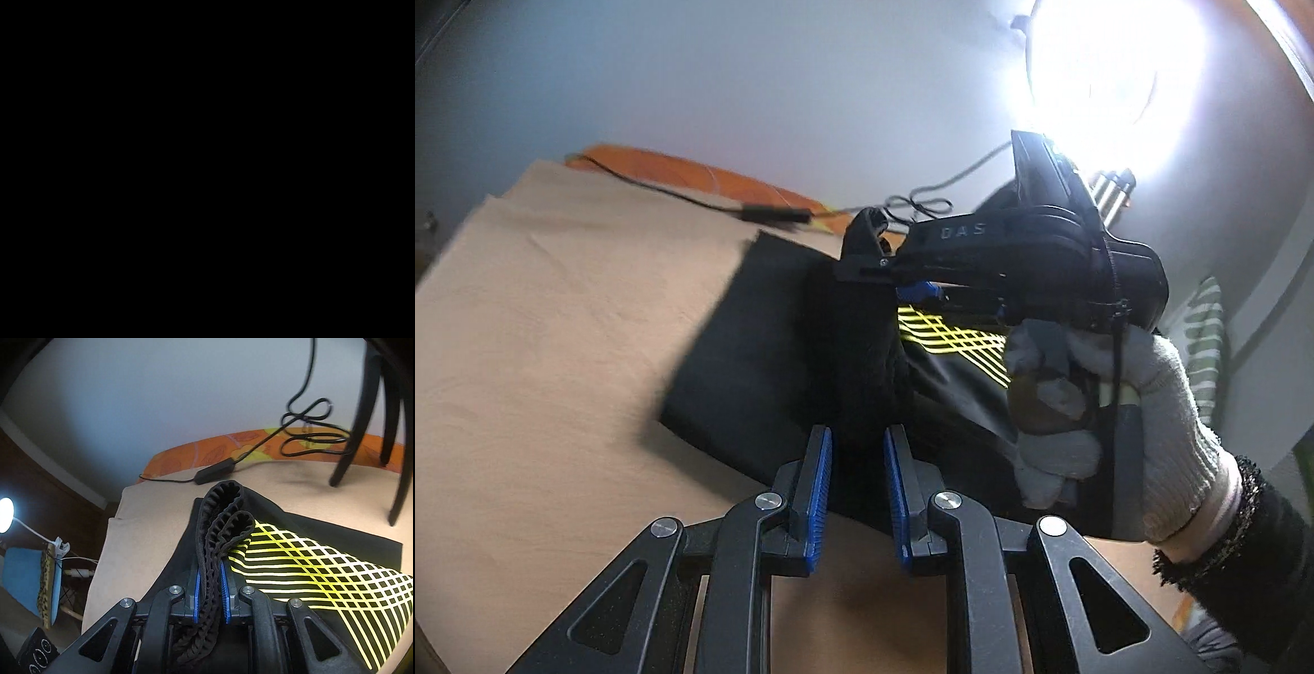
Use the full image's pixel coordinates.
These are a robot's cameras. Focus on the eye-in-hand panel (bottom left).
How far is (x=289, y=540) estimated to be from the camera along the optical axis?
11.9cm

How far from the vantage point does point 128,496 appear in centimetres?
32.8

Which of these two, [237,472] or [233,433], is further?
[233,433]

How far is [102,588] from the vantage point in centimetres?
25.7

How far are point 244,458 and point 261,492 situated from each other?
0.06 metres

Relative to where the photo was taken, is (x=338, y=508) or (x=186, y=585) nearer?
(x=186, y=585)

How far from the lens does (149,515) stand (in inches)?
10.51

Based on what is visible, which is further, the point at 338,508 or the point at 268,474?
the point at 268,474

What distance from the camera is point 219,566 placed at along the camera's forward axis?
104 millimetres

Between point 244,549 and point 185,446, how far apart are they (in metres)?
0.26

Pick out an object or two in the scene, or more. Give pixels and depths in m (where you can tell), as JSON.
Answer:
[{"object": "orange cloth", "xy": [207, 454], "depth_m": 0.257}, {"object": "ribbed elastic waistband", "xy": [222, 516]}]

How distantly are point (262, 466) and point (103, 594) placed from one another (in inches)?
14.29

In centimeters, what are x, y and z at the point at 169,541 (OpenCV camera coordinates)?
(-5.6, 3.9, 22.7)

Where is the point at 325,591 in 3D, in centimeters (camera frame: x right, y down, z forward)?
(9.6, 6.3, 9.3)

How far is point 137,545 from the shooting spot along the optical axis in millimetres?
256

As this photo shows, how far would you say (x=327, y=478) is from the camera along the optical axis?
135mm

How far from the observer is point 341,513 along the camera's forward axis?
0.375 feet

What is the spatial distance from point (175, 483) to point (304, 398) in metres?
0.25
